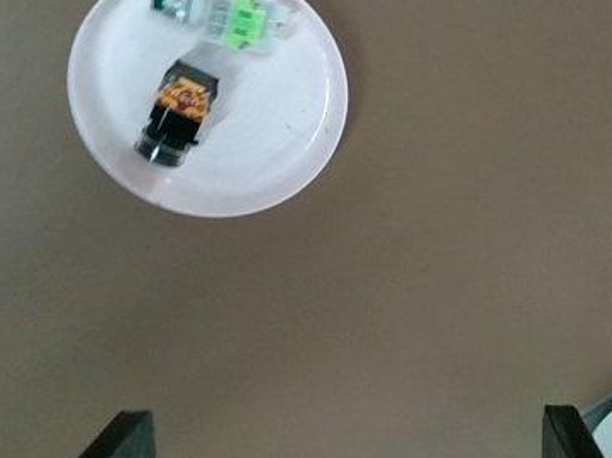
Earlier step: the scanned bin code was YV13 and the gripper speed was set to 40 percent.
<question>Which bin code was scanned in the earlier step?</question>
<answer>The scanned bin code was YV13.</answer>
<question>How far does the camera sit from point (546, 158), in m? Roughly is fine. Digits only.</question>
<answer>0.50</answer>
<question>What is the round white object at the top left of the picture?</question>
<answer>It is a plate with a couple of small items on it.</answer>
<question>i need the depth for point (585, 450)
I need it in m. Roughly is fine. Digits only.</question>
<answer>0.12</answer>
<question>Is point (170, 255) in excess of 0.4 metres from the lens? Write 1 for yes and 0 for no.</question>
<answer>1</answer>
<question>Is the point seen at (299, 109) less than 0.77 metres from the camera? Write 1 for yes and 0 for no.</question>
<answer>1</answer>
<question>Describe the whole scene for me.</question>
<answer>A pale round dish sits on a plain brown surface, holding a small black item with an orange label and a clear item with a bright green label. The dark tips of a gripper show at the bottom edge, and part of something white and grey is visible in the bottom right corner. The rest of the surface is empty.</answer>
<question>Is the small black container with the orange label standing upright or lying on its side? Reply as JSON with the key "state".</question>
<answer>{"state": "lying on its side"}</answer>
